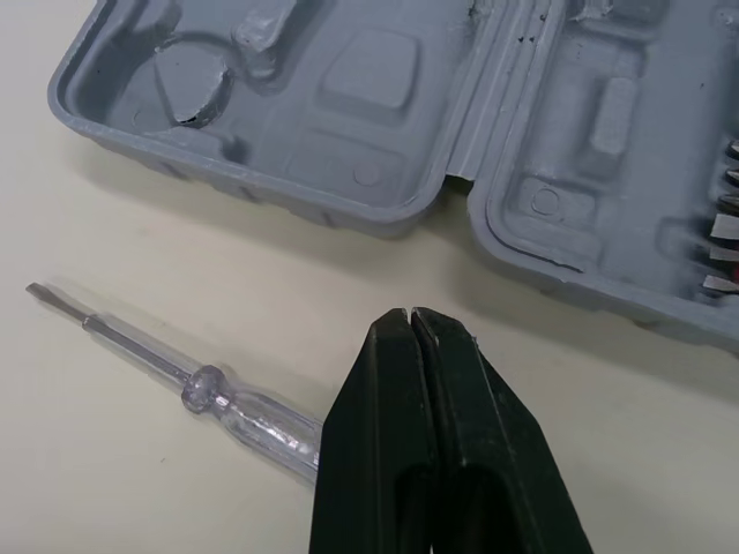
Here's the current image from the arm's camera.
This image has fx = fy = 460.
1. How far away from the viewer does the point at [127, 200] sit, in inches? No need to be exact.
6 in
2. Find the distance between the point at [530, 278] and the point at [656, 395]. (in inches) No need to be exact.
2 in
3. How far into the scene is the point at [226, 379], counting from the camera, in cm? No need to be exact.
12 cm
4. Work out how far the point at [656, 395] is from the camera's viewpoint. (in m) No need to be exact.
0.12 m
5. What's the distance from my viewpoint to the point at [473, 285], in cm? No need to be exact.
13 cm
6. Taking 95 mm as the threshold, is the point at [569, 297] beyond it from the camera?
yep
